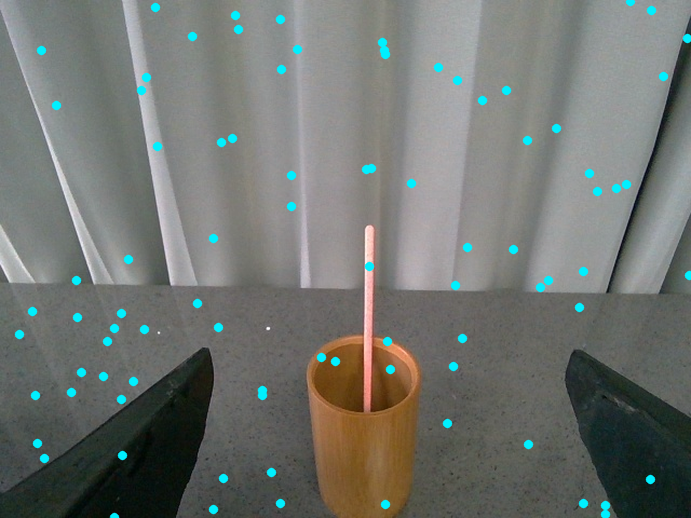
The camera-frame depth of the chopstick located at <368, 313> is 34.0 centimetres.
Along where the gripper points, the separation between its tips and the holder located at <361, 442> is 11.7 centimetres.
